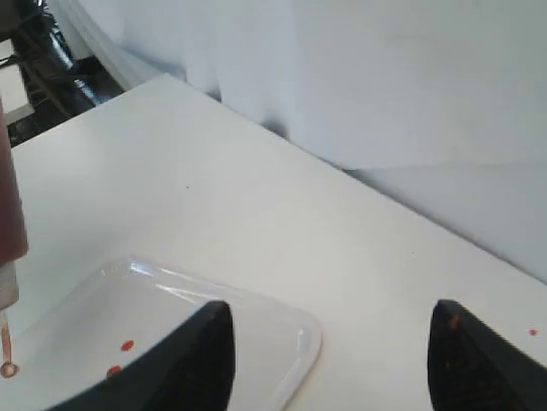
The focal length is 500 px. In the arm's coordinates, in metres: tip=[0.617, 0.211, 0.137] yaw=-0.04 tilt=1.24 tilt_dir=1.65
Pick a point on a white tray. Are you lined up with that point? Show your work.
White tray: at (135, 299)
Going straight down, the gripper lands: below the picture
Error right in the picture ~ -0.216 m
Error up in the picture ~ 0.212 m
Picture right, in the arm's axes = (cos(yaw), sin(yaw)) = (cos(-0.04), sin(-0.04)) = (0.999, -0.040)
Picture up, in the arm's axes = (-sin(yaw), cos(yaw)) = (0.040, 0.999)
Move = error right * picture right + error up * picture up = -0.216 * (0.999, -0.040) + 0.212 * (0.040, 0.999) = (-0.207, 0.220) m
New position = tip + move = (0.617, 0.211) + (-0.207, 0.220) = (0.410, 0.431) m
Distance to move = sqrt((-0.207)**2 + 0.220**2) = 0.302 m
Lined up (within 0.02 m)? 0.302 >= 0.02, so no
